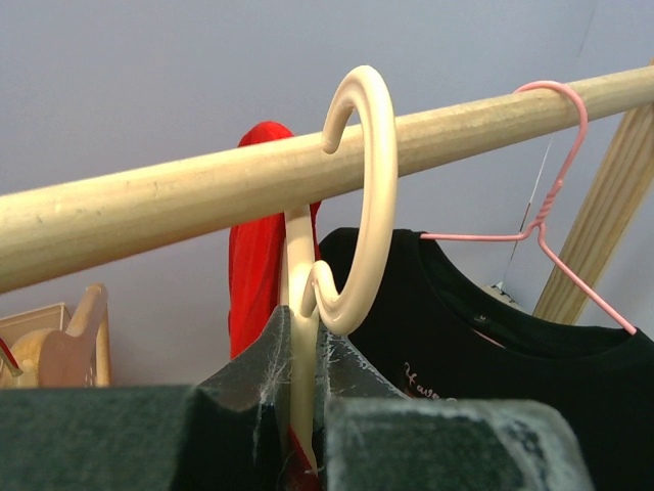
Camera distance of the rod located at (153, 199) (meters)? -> Depth: 0.127 meters.
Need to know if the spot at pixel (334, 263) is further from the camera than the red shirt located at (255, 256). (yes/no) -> Yes.
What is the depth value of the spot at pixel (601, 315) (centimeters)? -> The camera is 78.4 centimeters from the spot at pixel (601, 315).
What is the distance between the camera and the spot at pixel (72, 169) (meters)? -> 0.440 meters or so.
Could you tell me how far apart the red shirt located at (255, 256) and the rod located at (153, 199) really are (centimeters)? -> I get 6.3 centimeters.
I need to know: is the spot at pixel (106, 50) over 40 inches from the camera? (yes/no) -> No.
